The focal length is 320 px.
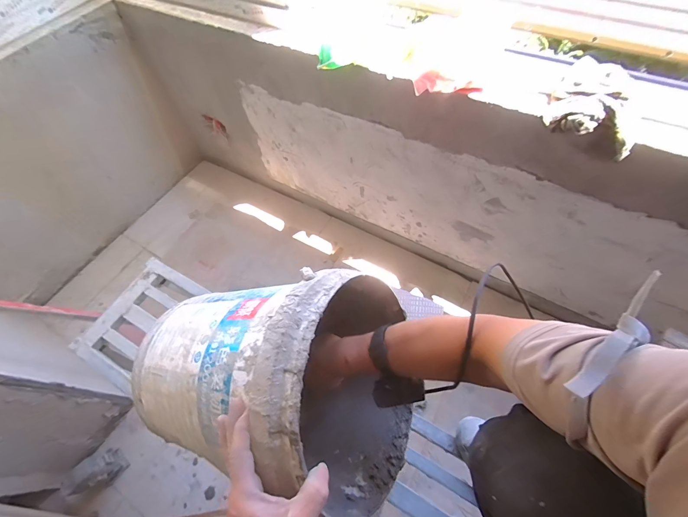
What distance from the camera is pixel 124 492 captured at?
1.107 meters

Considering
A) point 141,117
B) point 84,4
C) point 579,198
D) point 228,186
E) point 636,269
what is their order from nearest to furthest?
point 579,198 < point 636,269 < point 84,4 < point 141,117 < point 228,186

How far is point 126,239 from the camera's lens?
1.628 m

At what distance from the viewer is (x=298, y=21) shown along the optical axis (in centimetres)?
95.5

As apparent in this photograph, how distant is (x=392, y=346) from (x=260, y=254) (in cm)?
127.8

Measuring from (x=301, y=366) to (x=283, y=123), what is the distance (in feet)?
3.841

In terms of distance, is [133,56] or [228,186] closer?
[133,56]

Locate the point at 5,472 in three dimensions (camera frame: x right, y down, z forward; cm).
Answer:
(-99.1, 62.6, 92.9)

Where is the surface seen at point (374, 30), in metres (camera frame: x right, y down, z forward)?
(0.082, -0.623, 0.868)

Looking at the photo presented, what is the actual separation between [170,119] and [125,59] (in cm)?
28.7

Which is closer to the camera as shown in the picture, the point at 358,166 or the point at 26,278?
the point at 358,166

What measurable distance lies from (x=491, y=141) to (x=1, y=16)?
1615 mm

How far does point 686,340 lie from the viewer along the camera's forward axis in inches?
34.86

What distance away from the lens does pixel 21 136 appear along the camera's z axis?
3.985ft

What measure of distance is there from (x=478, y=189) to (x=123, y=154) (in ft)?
5.253

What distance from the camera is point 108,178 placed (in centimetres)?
152.5

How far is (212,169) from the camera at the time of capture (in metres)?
1.787

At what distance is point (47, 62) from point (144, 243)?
786 mm

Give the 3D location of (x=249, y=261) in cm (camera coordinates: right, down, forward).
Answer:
(-46.3, 1.6, 155.2)

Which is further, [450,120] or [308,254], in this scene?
[308,254]

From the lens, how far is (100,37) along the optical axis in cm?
121.0

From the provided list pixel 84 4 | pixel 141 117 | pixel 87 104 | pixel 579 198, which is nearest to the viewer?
pixel 579 198

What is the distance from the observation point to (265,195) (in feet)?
5.659
